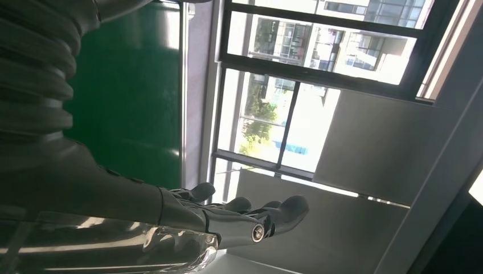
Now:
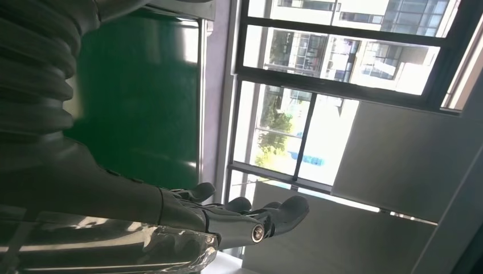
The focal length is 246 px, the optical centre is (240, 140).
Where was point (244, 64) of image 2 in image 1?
[228, 52]
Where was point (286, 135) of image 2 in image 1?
[270, 124]
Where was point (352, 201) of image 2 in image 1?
[333, 187]
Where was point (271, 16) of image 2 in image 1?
[256, 3]
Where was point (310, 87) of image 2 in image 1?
[294, 76]
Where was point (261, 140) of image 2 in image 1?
[246, 130]
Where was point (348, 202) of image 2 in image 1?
[328, 188]
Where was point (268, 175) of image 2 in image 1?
[252, 163]
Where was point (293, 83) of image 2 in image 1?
[278, 71]
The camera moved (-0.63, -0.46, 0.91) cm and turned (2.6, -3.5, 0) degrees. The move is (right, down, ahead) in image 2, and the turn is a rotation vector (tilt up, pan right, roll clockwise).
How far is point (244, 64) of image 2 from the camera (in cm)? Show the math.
Same point in image 1: (228, 52)
Lens distortion: small
Without the rotation = (228, 52) rotated by (-2.6, 3.5, 0) degrees = (243, 64)
Disparity in x = 243 - 244 = -1 px, too small to triangulate
Estimated depth ≈ 238.3 cm
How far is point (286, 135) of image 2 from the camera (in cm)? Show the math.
Same point in image 1: (270, 124)
Lens distortion: small
Without the rotation = (270, 124) rotated by (-2.6, 3.5, 0) degrees = (285, 135)
Disparity in x = 285 - 286 = -1 px, too small to triangulate
Estimated depth ≈ 249.1 cm
